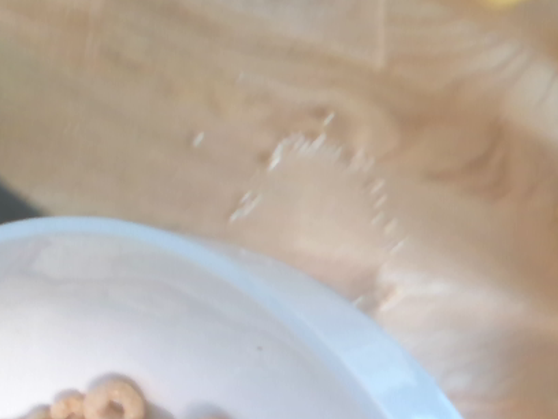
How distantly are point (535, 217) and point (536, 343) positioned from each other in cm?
6.9

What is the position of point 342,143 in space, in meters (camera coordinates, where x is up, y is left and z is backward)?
(0.031, -0.030, -0.385)

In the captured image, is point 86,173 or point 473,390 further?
point 473,390

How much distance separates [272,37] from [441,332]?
0.160m

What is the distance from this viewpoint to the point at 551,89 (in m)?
0.493

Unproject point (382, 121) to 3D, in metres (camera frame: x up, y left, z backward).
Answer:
(0.043, -0.050, -0.404)

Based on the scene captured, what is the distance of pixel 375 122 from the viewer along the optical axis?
40.1cm

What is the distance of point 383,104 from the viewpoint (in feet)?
1.334

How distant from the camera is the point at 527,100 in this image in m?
0.477

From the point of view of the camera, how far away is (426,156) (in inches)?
16.43

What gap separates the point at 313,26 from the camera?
38.9 centimetres

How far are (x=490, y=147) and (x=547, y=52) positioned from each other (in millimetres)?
90

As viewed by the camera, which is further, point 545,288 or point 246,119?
point 545,288

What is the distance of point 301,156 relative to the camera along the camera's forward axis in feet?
1.209

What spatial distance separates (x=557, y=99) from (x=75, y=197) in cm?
31.4

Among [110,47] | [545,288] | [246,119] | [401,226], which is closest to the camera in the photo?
[110,47]

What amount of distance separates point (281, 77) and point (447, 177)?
0.109 metres

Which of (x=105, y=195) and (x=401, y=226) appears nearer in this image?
(x=105, y=195)

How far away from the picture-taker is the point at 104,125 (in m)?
0.313

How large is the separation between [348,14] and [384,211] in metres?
0.098

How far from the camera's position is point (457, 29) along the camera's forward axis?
1.484 feet

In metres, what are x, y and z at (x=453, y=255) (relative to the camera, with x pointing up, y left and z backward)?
(-0.023, -0.087, -0.415)

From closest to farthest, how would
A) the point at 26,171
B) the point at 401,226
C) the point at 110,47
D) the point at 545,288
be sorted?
1. the point at 26,171
2. the point at 110,47
3. the point at 401,226
4. the point at 545,288
